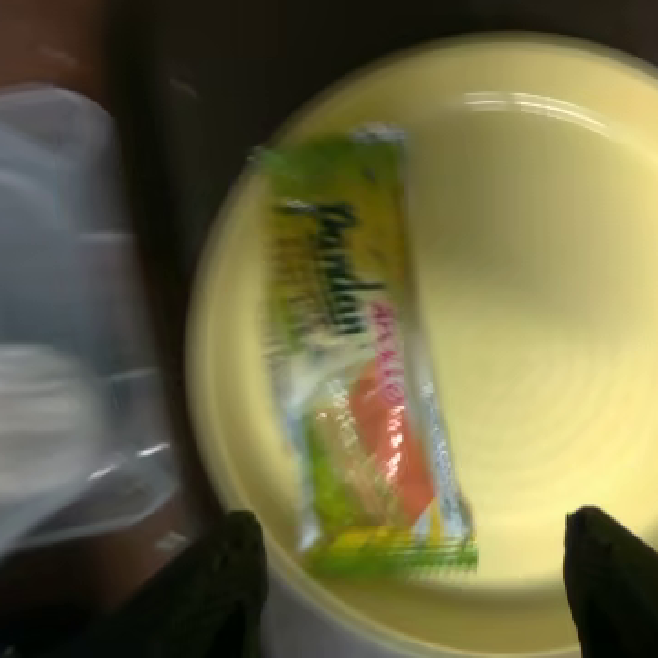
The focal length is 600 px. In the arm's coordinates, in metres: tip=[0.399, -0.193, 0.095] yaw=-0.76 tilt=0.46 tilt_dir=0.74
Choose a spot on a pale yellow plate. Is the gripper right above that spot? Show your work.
Pale yellow plate: at (616, 271)
Spot straight below the gripper: (395, 445)
Error right in the picture ≈ 0.069 m
Error up in the picture ≈ 0.053 m
Picture right, in the arm's axes = (cos(yaw), sin(yaw)) = (cos(-0.76), sin(-0.76)) = (0.725, -0.689)
Picture up, in the arm's axes = (-sin(yaw), cos(yaw)) = (0.689, 0.725)
Move = error right × picture right + error up × picture up = 0.069 × (0.725, -0.689) + 0.053 × (0.689, 0.725) = (0.087, -0.009) m
Goal = tip + move = (0.399, -0.193) + (0.087, -0.009) = (0.486, -0.202) m
Distance to move = √(0.087² + (-0.009)²) = 0.087 m
Lined up (within 0.02 m)? 0.087 ≥ 0.02, so no
